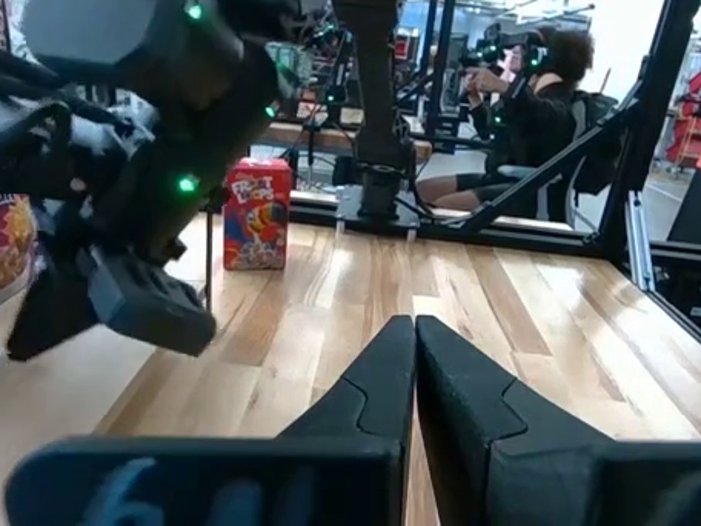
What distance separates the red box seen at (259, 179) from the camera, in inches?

21.6in.

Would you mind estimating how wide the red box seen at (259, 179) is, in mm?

69mm.

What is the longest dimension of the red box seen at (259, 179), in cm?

12.6cm.

